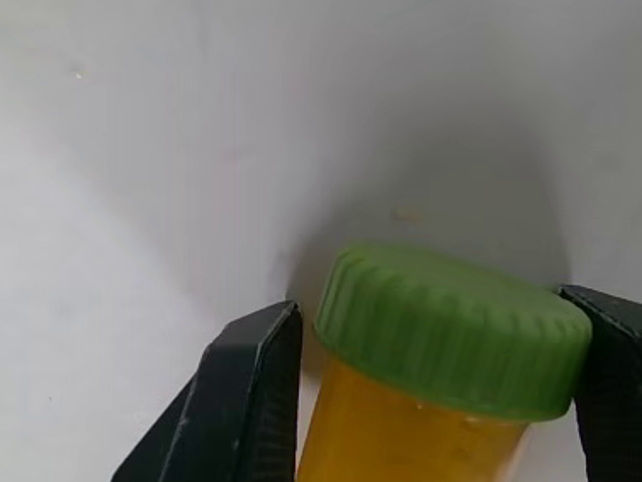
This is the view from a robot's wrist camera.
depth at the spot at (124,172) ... 10.2cm
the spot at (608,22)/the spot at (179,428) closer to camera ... The spot at (179,428)
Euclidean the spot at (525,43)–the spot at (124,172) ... 6.1cm
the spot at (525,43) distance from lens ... 9.2cm
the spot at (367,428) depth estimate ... 8.6cm
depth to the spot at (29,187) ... 10.4cm
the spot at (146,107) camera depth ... 10.0cm
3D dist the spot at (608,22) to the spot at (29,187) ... 8.7cm
